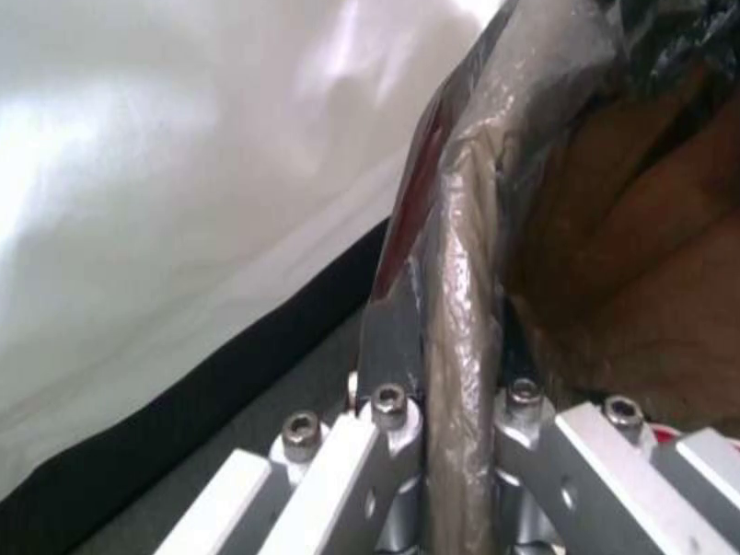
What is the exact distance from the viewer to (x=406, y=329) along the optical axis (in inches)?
4.59

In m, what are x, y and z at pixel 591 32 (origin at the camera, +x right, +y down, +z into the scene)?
(0.064, -0.053, 0.126)

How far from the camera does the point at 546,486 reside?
8.9cm

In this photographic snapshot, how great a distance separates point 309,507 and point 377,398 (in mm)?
30

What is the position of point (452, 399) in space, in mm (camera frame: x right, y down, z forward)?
(18, 20, 99)

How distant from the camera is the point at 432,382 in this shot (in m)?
0.10

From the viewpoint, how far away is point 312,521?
73mm

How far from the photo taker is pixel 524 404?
0.10 metres

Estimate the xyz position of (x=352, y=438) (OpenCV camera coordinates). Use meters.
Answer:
(-0.003, 0.024, 0.089)

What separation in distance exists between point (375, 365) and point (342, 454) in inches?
1.19

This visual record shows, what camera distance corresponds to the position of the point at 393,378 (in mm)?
110

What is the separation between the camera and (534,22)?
0.12 m

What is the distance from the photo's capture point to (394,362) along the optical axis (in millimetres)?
113

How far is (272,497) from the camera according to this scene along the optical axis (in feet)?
0.29
